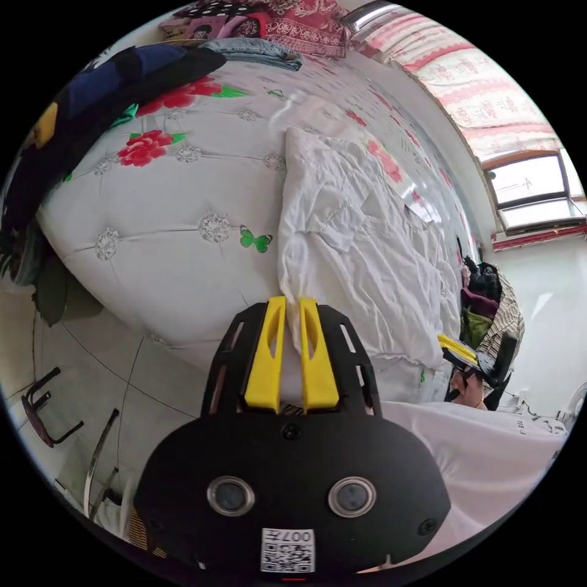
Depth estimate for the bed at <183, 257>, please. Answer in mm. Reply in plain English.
About 170mm from the camera.
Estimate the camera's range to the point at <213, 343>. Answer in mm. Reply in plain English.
Estimated at 183mm.
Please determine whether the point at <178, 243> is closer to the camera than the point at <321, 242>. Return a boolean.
True
